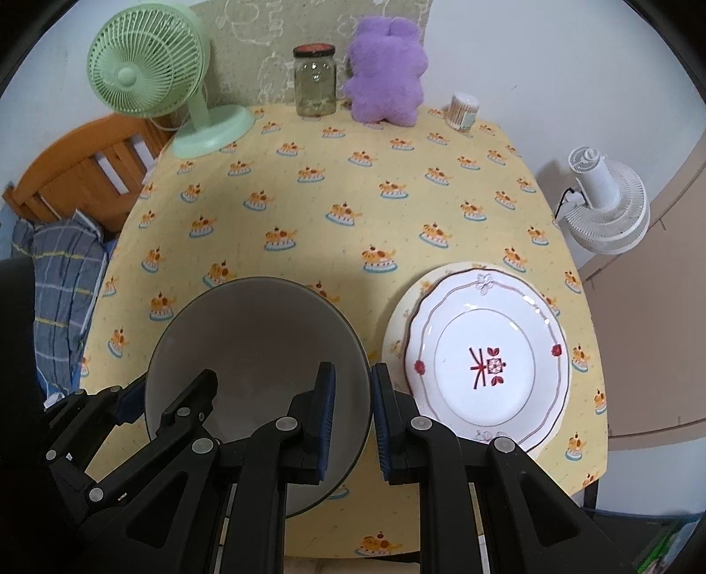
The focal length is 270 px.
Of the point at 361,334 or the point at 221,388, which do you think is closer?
the point at 221,388

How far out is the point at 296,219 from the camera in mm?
317

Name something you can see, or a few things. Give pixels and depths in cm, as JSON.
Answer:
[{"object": "yellow tablecloth", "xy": [336, 186], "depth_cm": 34.3}, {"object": "stacked plates", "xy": [525, 309], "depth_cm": 23.6}, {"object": "grey bowl", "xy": [247, 336], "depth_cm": 14.5}]

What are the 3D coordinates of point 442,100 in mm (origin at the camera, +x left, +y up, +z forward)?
(-199, 439, 445)

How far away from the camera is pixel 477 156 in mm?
397

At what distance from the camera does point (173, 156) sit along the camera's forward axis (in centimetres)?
37.5

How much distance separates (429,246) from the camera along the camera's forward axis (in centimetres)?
31.0

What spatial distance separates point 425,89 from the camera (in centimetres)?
42.7

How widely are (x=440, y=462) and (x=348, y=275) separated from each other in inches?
9.50

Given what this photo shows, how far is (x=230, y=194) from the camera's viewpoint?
333 mm

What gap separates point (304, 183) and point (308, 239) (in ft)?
0.320

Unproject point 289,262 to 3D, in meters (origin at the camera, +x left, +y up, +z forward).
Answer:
(0.068, 0.044, 0.293)

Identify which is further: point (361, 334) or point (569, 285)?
point (569, 285)

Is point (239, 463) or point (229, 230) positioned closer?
point (239, 463)

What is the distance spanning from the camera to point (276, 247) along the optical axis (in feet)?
0.984

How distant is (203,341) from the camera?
0.139m

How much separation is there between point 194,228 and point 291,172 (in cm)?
15.7

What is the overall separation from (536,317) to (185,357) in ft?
0.988
